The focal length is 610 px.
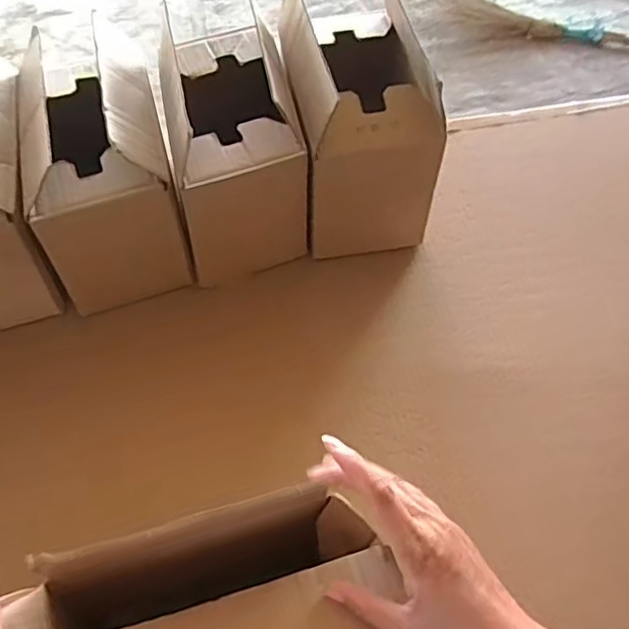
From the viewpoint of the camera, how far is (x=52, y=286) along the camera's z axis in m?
0.63

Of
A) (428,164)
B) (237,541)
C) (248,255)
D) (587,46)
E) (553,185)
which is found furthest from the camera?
(587,46)

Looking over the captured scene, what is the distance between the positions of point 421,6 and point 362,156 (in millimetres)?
2049

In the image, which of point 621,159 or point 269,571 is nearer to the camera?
point 269,571

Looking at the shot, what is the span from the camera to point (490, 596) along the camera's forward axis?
1.116 feet

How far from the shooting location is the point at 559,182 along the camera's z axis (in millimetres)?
770

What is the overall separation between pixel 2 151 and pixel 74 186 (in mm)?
82

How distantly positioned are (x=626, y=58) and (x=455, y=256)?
2.18 metres

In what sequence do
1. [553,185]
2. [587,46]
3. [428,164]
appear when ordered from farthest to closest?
[587,46] → [553,185] → [428,164]

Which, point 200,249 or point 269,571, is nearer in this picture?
point 269,571

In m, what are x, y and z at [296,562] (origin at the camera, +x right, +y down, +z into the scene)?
(-0.013, 0.177, 0.437)

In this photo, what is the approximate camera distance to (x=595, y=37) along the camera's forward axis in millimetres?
2332

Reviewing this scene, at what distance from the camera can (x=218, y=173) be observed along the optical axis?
573 millimetres

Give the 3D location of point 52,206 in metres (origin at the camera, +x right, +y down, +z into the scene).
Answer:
(-0.238, -0.098, 0.542)

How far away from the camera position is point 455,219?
727mm

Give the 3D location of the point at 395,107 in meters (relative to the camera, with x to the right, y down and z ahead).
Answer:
(0.079, -0.201, 0.588)

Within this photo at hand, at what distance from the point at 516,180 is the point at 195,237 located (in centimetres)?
40.8

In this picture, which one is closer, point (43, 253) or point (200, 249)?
point (43, 253)

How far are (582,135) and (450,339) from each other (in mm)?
375

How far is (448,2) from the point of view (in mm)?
2342

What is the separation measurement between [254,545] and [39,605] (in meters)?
0.14

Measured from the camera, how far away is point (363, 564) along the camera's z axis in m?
0.39

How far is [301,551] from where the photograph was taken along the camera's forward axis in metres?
0.44
